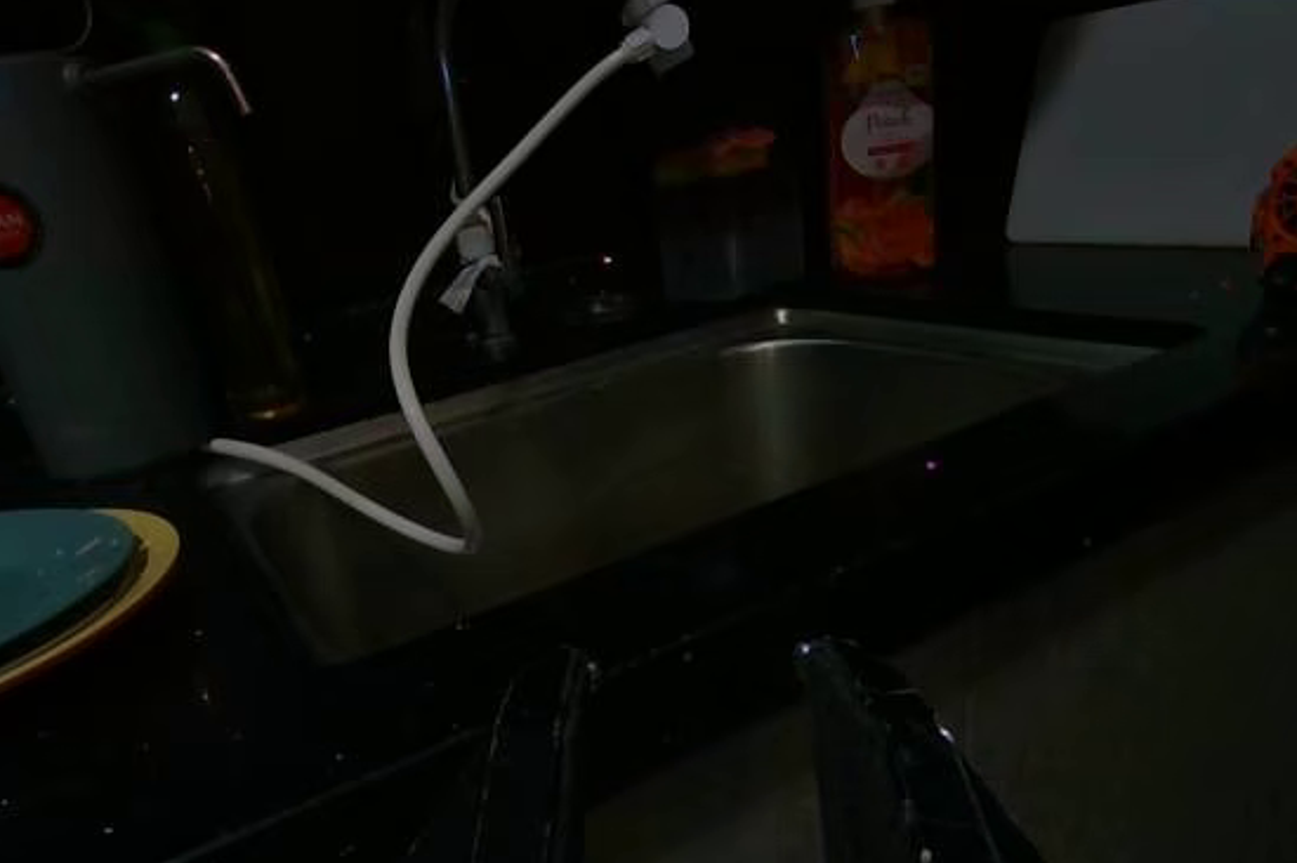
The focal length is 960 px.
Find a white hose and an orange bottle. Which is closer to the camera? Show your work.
White hose: at (635, 48), depth: about 64.5 cm
Orange bottle: at (883, 60), depth: about 76.1 cm
Depths: 64.5 < 76.1
Closer to the camera: white hose
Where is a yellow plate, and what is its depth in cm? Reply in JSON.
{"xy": [159, 536], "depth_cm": 41.5}
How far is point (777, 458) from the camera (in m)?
0.824
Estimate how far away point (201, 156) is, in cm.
60.3
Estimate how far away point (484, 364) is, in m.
0.767
